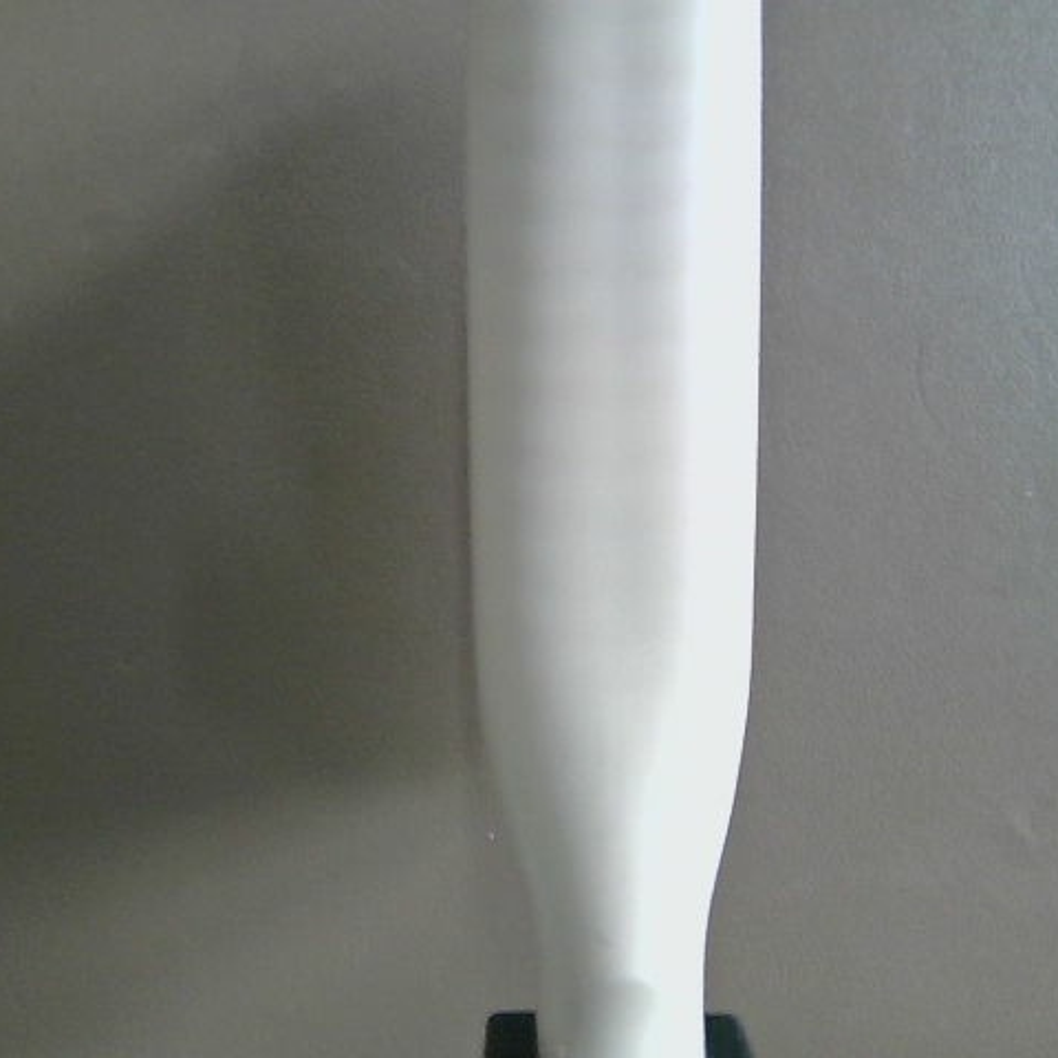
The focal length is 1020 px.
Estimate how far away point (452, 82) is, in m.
0.205
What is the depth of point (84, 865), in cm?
21.7
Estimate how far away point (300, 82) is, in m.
0.205
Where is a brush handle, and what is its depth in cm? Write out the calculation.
Pixel: (616, 109)
Edge pixels: (474, 528), (754, 528)
Span in the image = 754 − 474 = 280 px
True span ≈ 3.1 cm
Depth = focal length × true span / span in the image = 1020 × 3.1 / 280 = 11.3 cm
